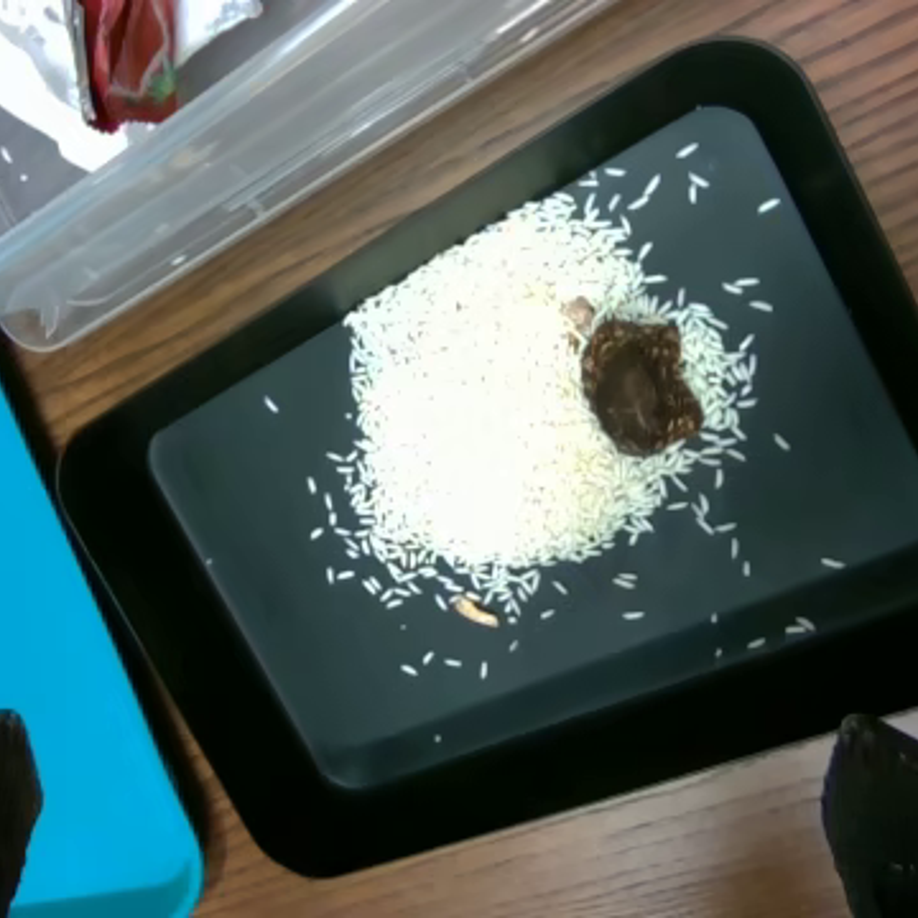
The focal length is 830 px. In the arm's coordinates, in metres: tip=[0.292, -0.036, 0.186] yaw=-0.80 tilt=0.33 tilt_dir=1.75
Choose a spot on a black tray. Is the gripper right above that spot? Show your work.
Black tray: at (378, 763)
Where the gripper would land: (590, 427)
Error right in the image ≈ -0.078 m
Error up in the image ≈ -0.143 m
Image right, in the arm's axes = (cos(yaw), sin(yaw)) = (cos(-0.80), sin(-0.80)) = (0.697, -0.717)
Image up, in the arm's axes = (-sin(yaw), cos(yaw)) = (0.717, 0.697)
Move = error right * image right + error up * image up = -0.078 * (0.697, -0.717) + (-0.143) * (0.717, 0.697) = (-0.157, -0.044) m
Goal = tip + move = (0.292, -0.036) + (-0.157, -0.044) = (0.135, -0.080) m
Length of the move = sqrt((-0.157)^2 + (-0.044)^2) = 0.163 m
Lined up (within 0.02 m)? 0.163 >= 0.02, so no
